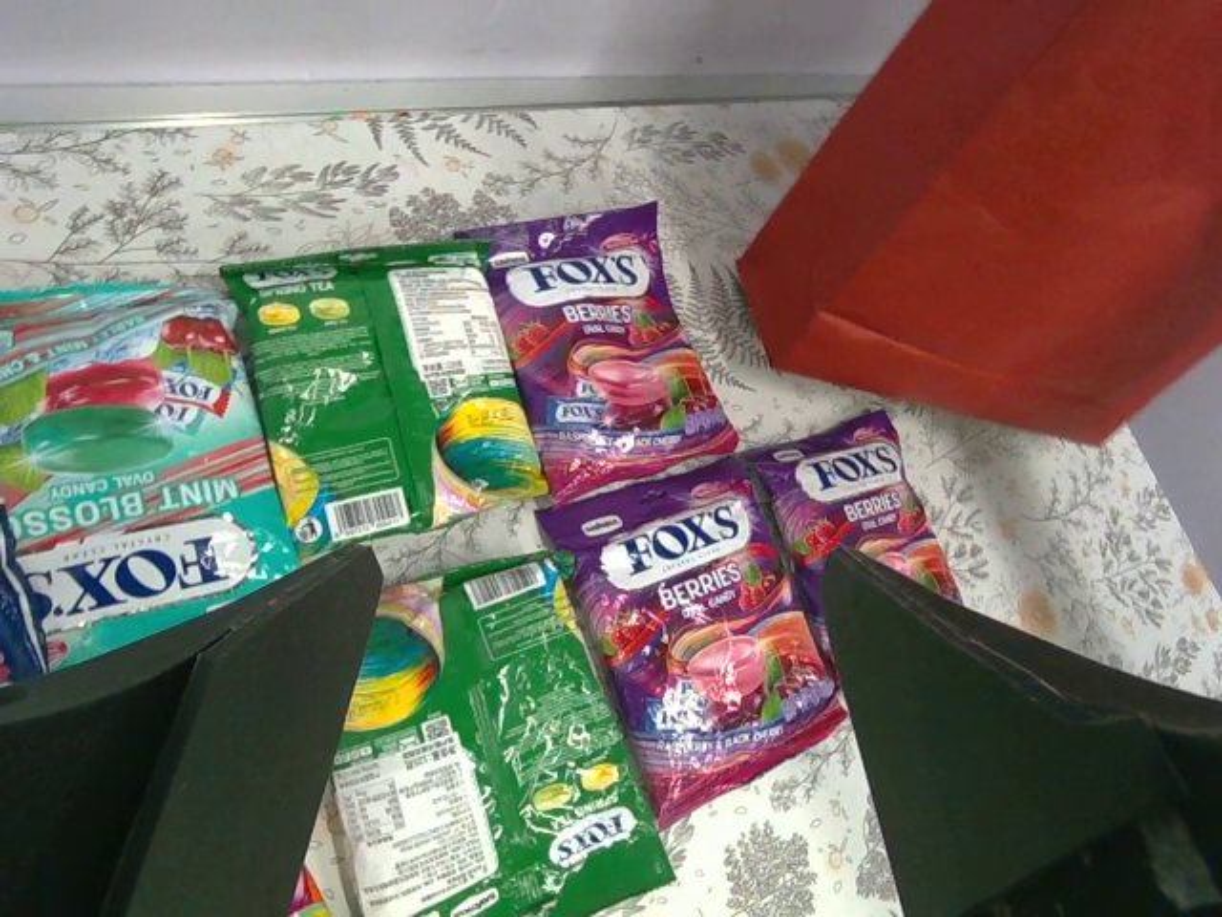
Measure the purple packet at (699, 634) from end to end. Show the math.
Actual span ≈ 17.1 cm
Endpoints: (640, 483), (755, 774)
Span in pixels = √((755 − 640)² + (774 − 483)²) = 313 px
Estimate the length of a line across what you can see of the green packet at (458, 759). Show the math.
Actual span ≈ 12.7 cm
Endpoints: (336, 793), (616, 716)
Span in pixels = √((616 − 336)² + (793 − 716)²) = 290 px
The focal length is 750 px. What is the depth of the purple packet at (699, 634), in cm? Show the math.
Distance from the camera = focal length × actual span ÷ span in pixels = 750 × 17.1 ÷ 313 = 41.0 cm
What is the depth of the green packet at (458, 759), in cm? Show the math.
Distance from the camera = focal length × actual span ÷ span in pixels = 750 × 12.7 ÷ 290 = 32.8 cm
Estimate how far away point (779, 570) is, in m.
0.44
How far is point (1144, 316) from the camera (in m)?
0.46
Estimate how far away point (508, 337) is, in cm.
41.4
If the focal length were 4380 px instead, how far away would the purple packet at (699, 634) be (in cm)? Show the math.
Distance from the camera = focal length × actual span ÷ span in pixels = 4380 × 17.1 ÷ 313 = 239.3 cm
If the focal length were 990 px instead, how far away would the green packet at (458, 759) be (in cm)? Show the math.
Distance from the camera = focal length × actual span ÷ span in pixels = 990 × 12.7 ÷ 290 = 43.4 cm
